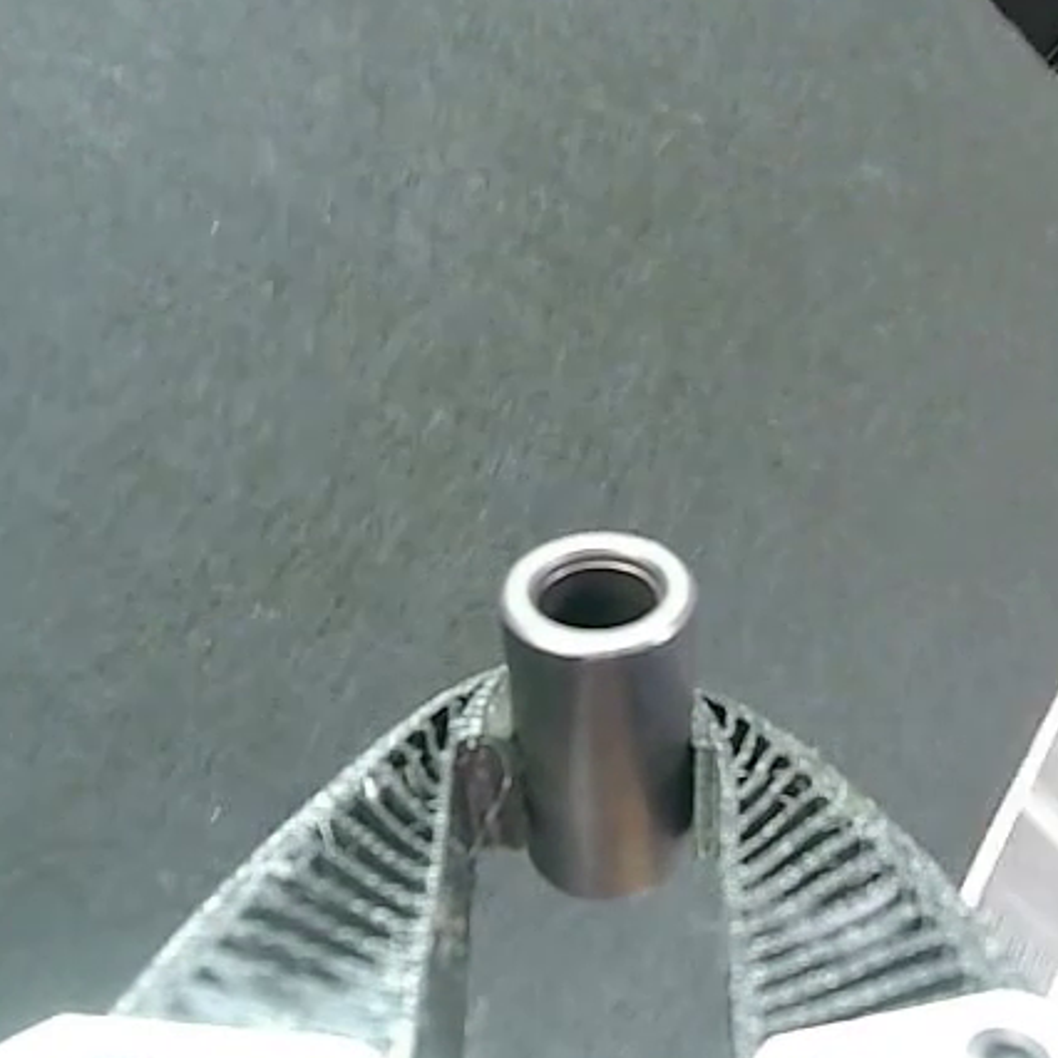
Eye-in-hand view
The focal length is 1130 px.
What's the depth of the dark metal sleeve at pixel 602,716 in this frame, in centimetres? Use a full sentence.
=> The distance between the lens and the dark metal sleeve at pixel 602,716 is 10.9cm.
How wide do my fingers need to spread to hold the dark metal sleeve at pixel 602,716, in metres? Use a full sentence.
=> The dark metal sleeve at pixel 602,716 measures 0.018m across.
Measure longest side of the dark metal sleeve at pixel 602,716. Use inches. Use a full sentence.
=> At full length, the dark metal sleeve at pixel 602,716 measures close to 1.6in.
